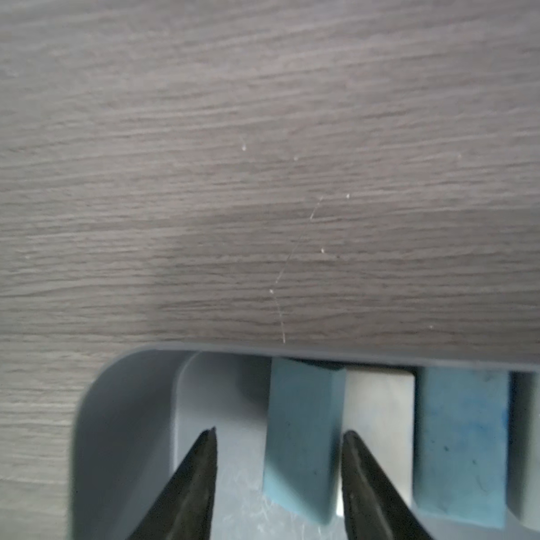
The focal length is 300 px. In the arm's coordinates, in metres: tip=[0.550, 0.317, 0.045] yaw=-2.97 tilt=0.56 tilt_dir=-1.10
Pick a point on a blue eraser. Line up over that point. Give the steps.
Blue eraser: pixel (300, 411)
Going straight down, the gripper lands at: (289, 444)
Offset right in the picture ≈ 0.004 m
Offset up in the picture ≈ 0.010 m
Picture right, in the arm's axes = (cos(yaw), sin(yaw)) = (cos(-2.97), sin(-2.97)) = (-0.985, -0.171)
Picture up, in the arm's axes = (-sin(yaw), cos(yaw)) = (0.171, -0.985)
Move = offset right × picture right + offset up × picture up = 0.004 × (-0.985, -0.171) + 0.010 × (0.171, -0.985) = (-0.002, -0.011) m
Goal = tip + move = (0.550, 0.317) + (-0.002, -0.011) = (0.548, 0.306) m
Length of the move = √((-0.002)² + (-0.011)²) = 0.011 m
Lined up before moving (within 0.02 m)? 0.011 < 0.02, so yes
